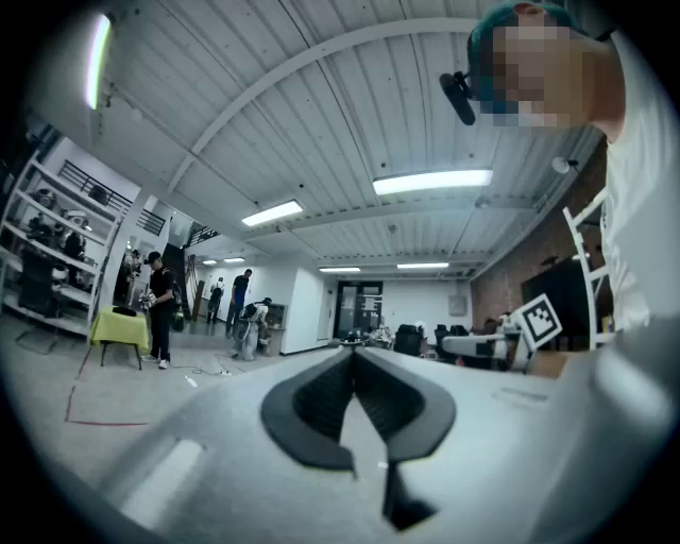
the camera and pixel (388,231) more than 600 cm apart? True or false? false
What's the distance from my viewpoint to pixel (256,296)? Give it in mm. 4590 mm
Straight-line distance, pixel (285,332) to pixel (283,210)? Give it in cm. 315.0 cm
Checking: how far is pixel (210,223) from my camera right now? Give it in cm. 294.6 cm
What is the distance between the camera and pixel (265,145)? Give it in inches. 59.7 in
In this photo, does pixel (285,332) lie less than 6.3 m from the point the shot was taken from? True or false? true
